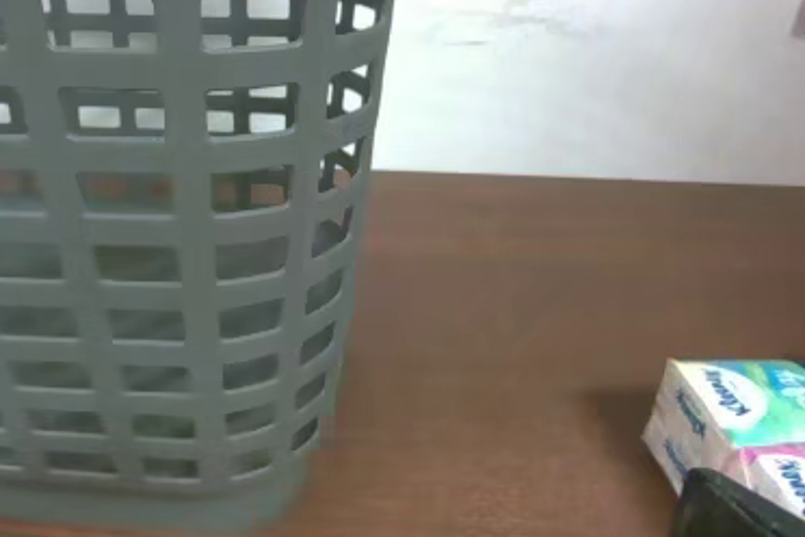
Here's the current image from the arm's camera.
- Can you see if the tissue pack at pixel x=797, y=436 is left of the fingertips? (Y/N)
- N.
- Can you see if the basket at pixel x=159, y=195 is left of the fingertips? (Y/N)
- Y.
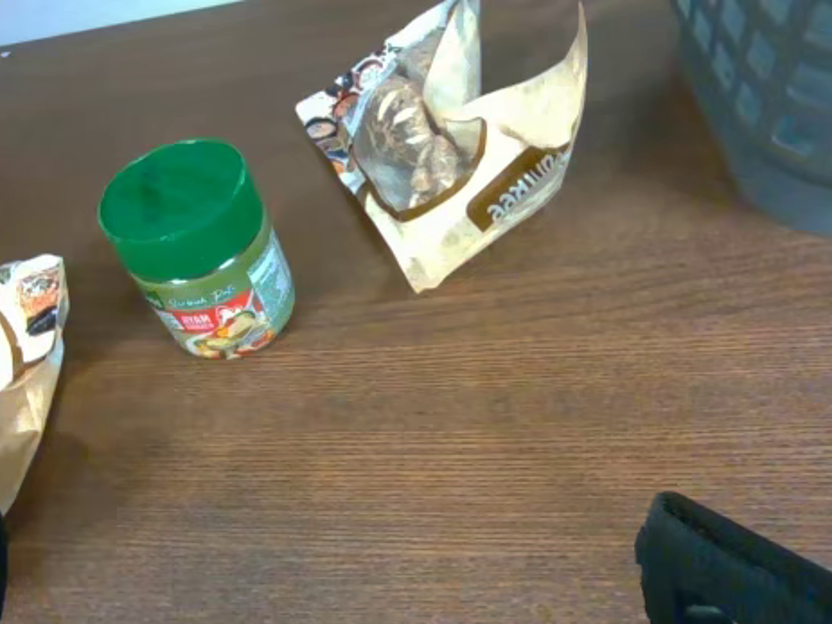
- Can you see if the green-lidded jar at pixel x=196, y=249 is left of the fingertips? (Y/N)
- Y.
